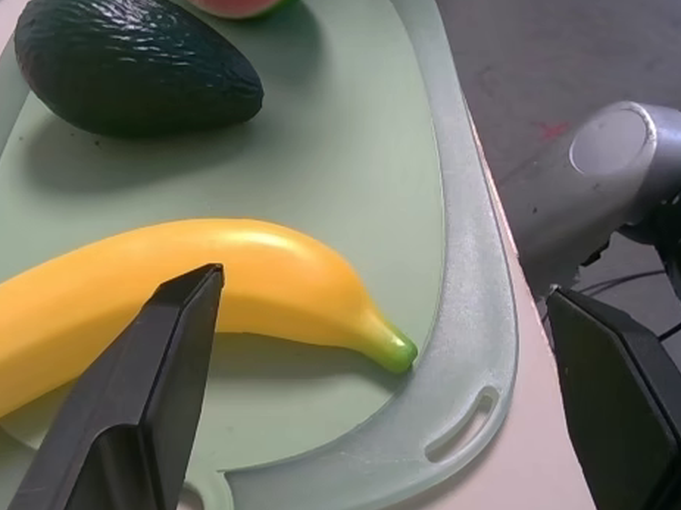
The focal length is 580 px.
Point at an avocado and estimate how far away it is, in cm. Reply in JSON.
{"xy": [138, 58], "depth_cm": 21.8}
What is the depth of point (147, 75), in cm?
22.0
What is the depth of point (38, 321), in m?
0.162
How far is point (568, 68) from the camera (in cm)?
147.1
